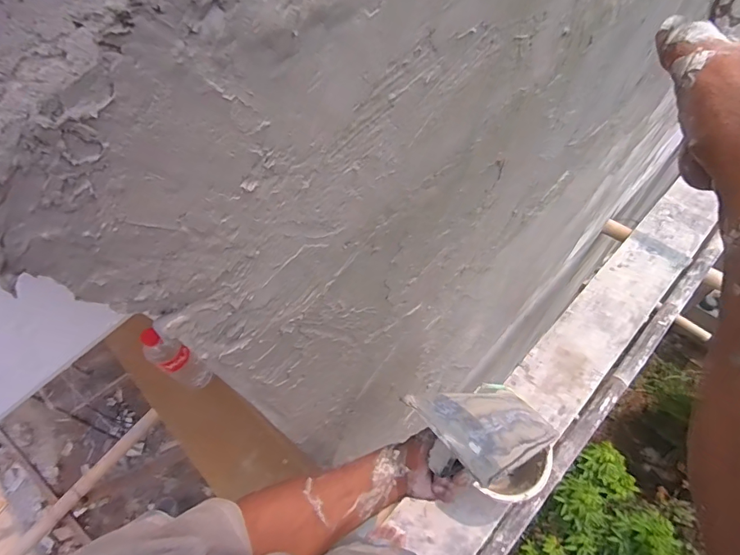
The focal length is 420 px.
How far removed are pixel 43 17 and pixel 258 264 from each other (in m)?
0.142

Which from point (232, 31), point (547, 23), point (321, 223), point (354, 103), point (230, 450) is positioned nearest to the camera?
point (232, 31)

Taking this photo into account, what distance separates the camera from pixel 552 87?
1.296ft

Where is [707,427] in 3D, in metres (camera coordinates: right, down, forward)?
(0.183, 0.081, 0.227)

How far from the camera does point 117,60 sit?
0.436 ft

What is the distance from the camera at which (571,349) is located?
1.425 meters

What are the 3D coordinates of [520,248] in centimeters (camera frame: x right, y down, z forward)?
(28.2, -5.5, 78.6)

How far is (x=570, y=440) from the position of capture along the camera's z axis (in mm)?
1251

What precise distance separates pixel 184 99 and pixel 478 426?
1.423 ft

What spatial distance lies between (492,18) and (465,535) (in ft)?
4.068

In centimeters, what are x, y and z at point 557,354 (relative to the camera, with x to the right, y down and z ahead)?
(63.3, 25.9, 140.8)

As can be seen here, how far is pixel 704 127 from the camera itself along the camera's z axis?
0.664 feet

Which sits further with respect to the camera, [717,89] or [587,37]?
[587,37]

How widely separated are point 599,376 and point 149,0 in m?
1.544

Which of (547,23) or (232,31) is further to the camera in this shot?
(547,23)

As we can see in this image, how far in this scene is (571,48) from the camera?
0.370 m

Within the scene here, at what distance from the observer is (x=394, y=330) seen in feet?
1.667

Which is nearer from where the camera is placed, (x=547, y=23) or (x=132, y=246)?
(x=132, y=246)

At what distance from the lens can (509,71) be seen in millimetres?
312

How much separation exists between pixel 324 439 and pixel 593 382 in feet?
3.750

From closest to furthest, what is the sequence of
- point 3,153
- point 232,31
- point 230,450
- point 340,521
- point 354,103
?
point 3,153 → point 232,31 → point 354,103 → point 340,521 → point 230,450

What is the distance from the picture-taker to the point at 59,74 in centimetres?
12.6

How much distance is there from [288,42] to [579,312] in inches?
61.61
